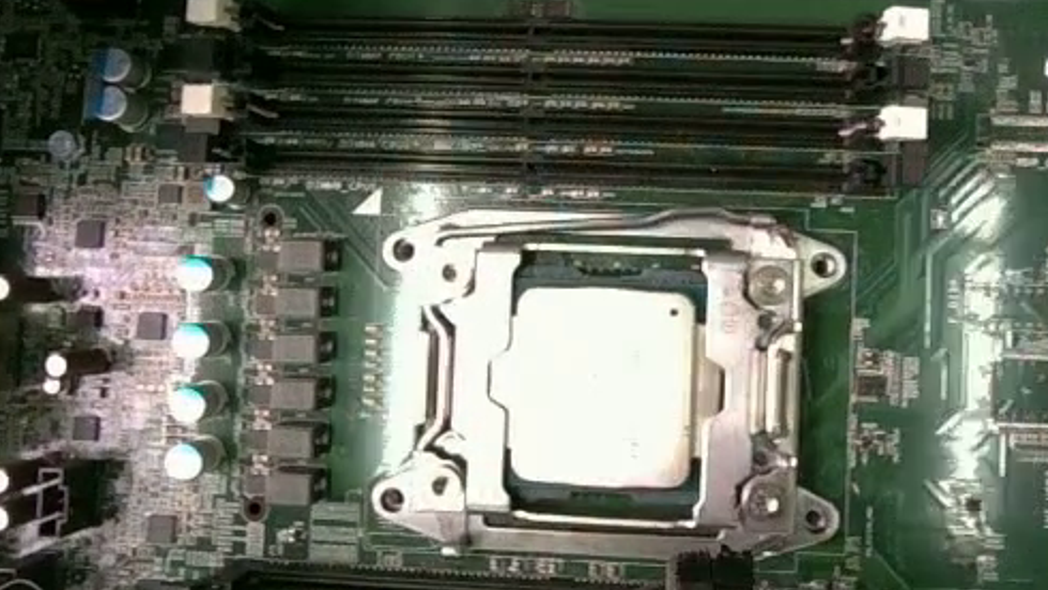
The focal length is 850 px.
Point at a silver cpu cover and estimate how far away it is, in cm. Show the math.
Pixel: (606, 385)
Endpoints: (601, 553), (613, 214)
Size in pixels = √((613 - 601)² + (553 - 214)²) = 339 px
Real size ≈ 7.5 cm
Distance = focal length × real size / size in pixels = 850 × 7.5 / 339 = 18.8 cm
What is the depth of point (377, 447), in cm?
19.0
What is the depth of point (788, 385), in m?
0.182
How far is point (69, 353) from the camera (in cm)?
18.5
